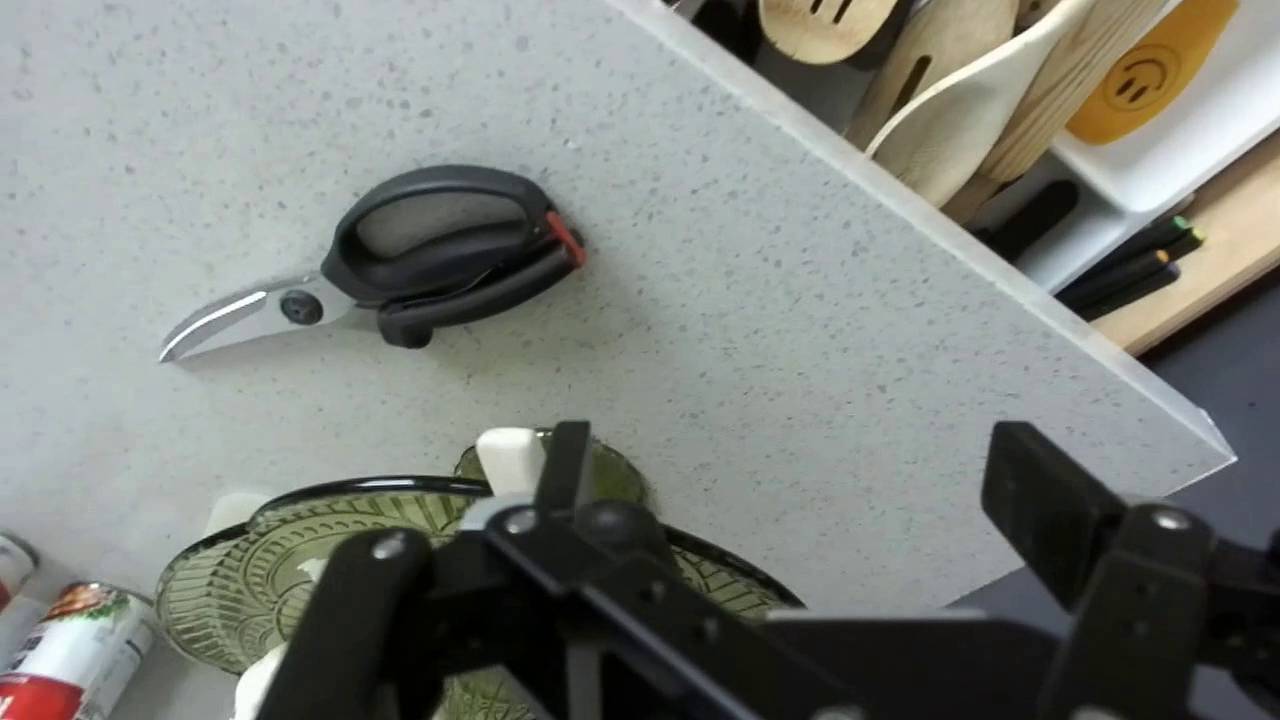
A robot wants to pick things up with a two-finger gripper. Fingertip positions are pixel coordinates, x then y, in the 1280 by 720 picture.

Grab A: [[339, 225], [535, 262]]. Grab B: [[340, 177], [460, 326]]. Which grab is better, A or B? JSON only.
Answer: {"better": "B", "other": "finger_hits_object"}

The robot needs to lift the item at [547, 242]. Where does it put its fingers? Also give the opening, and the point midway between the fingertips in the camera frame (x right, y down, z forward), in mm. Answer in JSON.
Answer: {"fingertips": [[320, 207], [501, 317]], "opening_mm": 90, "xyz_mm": [-103, -44, 329]}

